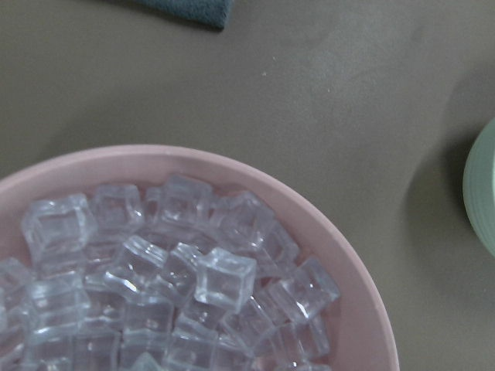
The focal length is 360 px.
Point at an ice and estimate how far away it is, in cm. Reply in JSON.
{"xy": [226, 273], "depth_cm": 16.9}
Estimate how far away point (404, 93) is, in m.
0.259
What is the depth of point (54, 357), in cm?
16.4
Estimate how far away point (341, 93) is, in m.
0.253
